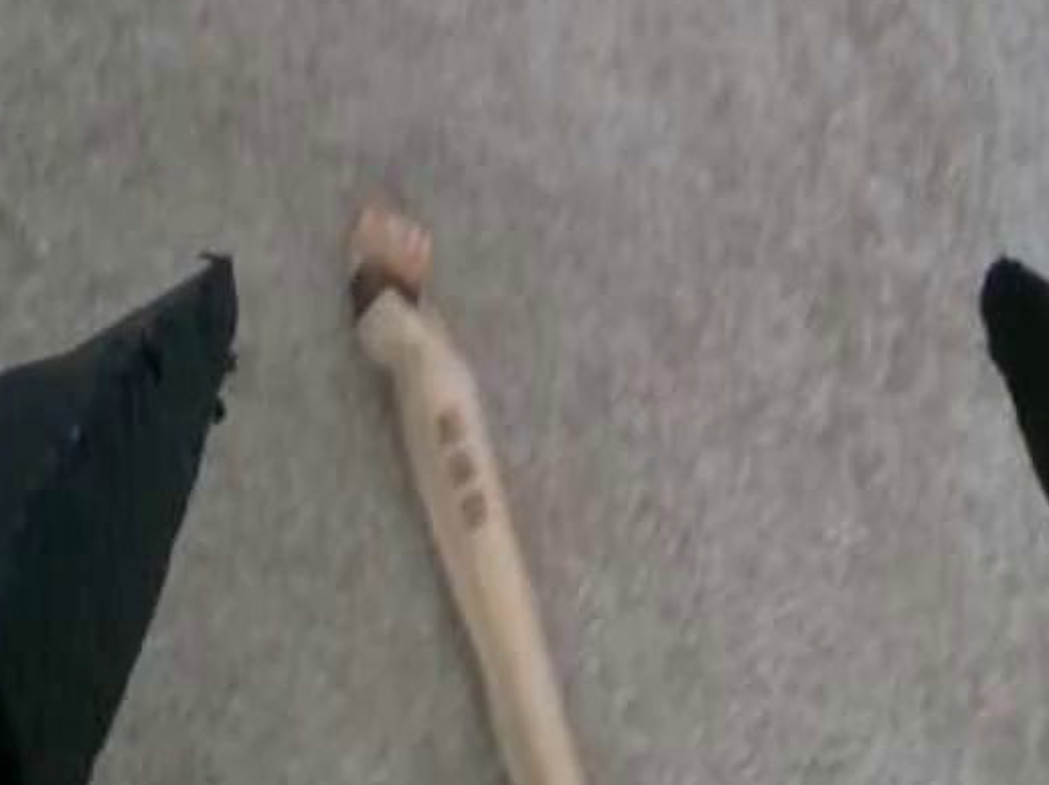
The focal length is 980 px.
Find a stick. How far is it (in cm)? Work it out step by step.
Pixel: (478, 555)
Edge pixels: (448, 590), (525, 566)
Size in pixels = √((525 − 448)² + (590 − 566)²) = 81 px
True size ≈ 1.8 cm
Depth = focal length × true size ÷ size in pixels = 980 × 1.8 ÷ 81 = 21.8 cm
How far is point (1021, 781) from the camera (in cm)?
29.1
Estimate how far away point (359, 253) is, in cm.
22.5
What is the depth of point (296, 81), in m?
0.231
